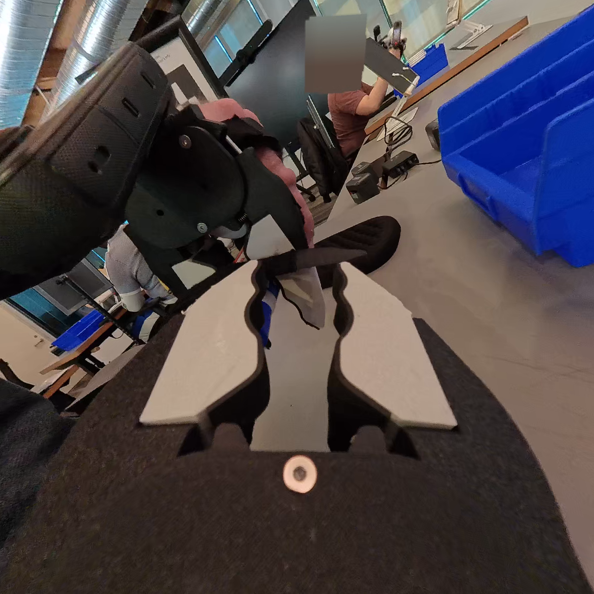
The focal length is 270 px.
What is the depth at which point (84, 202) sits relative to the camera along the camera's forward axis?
2.62 inches

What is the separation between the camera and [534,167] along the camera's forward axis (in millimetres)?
282

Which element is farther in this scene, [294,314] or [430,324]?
[294,314]

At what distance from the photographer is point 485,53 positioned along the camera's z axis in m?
1.166

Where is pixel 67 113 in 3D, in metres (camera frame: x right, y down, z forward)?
(-0.061, -0.049, 0.071)

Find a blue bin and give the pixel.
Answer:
[534,161]

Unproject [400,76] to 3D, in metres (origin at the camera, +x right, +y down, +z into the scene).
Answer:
(0.422, -0.901, 1.064)

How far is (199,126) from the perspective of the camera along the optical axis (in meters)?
0.122

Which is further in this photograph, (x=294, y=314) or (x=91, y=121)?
(x=294, y=314)

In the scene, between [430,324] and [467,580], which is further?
[430,324]

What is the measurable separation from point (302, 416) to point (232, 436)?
182mm

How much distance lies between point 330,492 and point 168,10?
5.529 m

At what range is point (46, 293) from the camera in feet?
4.185

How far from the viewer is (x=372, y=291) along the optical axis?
0.340ft

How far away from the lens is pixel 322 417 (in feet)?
0.696

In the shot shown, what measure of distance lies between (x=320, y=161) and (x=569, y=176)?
6.789ft

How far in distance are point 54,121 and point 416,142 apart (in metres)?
0.954

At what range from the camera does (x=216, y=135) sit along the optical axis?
0.126 meters
